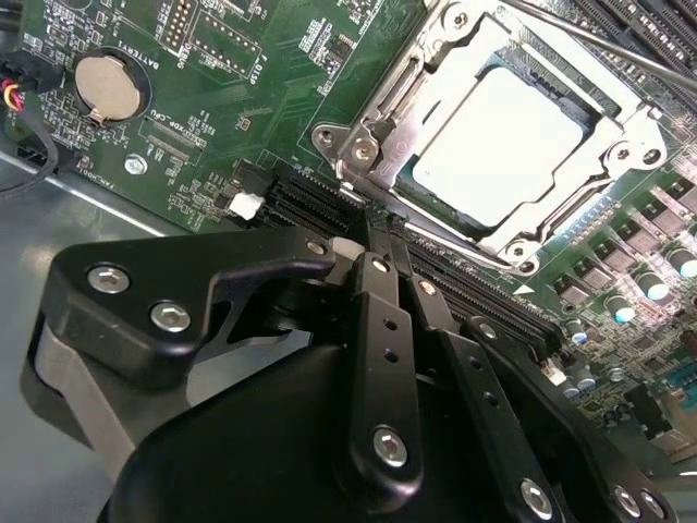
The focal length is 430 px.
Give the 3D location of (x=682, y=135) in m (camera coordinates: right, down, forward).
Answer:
(0.109, -0.040, 0.139)

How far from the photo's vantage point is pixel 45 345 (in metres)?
0.071

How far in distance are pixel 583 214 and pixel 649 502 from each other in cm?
10.4

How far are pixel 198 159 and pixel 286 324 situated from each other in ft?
0.254

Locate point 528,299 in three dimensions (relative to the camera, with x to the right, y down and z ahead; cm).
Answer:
(7.7, 1.7, 18.2)

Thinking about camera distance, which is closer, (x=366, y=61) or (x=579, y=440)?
(x=579, y=440)

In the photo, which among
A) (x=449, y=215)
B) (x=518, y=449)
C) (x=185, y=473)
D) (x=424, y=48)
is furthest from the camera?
(x=449, y=215)

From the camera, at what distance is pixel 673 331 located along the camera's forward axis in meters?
0.188

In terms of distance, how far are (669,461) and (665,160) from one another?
0.143 meters

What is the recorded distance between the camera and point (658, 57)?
0.125 meters

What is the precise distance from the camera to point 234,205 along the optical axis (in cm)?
14.2

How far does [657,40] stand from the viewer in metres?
0.123

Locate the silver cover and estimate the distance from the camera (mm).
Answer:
(430, 76), 127 mm

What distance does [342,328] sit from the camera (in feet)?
0.322

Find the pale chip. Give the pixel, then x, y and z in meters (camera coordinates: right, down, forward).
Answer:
(496,143), at (0.047, -0.037, 0.135)

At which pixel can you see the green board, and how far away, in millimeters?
(252,98), 140 millimeters

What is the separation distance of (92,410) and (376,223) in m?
0.103

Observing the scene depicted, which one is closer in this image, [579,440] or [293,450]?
[293,450]

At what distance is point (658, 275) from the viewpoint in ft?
0.560

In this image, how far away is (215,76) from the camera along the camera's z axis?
0.447 ft
